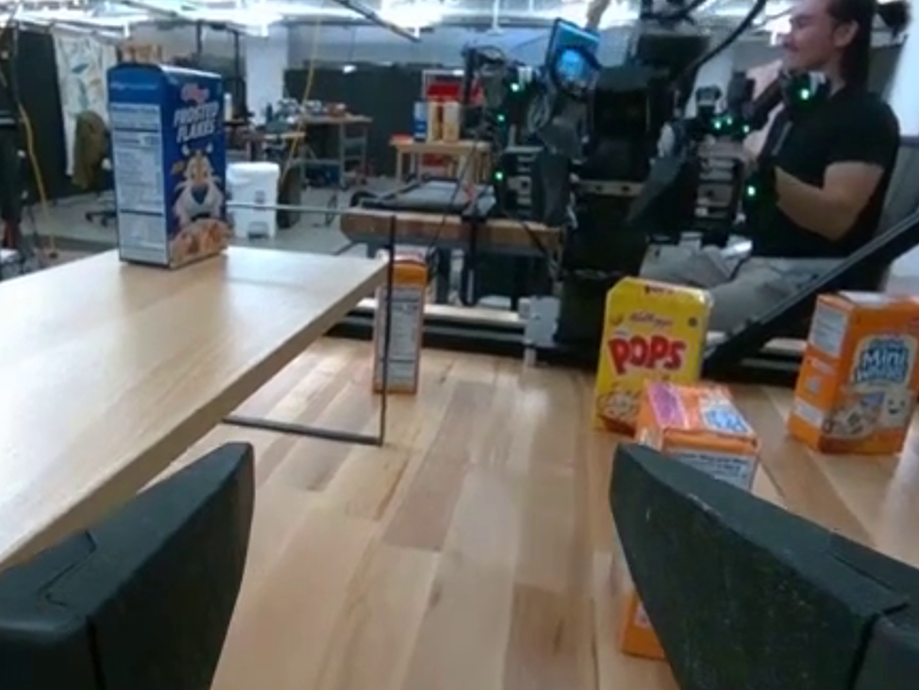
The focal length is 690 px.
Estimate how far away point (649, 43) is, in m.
0.544
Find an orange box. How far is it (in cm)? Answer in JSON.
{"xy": [694, 426], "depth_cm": 30.2}
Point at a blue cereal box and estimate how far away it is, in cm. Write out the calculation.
Location: (164, 96)
Opposite edges: (164, 66), (175, 264)
Size in the image = sqrt((175 - 164)^2 + (264 - 66)^2) = 198 px
Actual size: about 11.9 cm
Distance = focal length * actual size / size in the image = 690 * 11.9 / 198 = 41.5 cm
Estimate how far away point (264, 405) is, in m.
0.617
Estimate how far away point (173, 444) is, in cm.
23.0
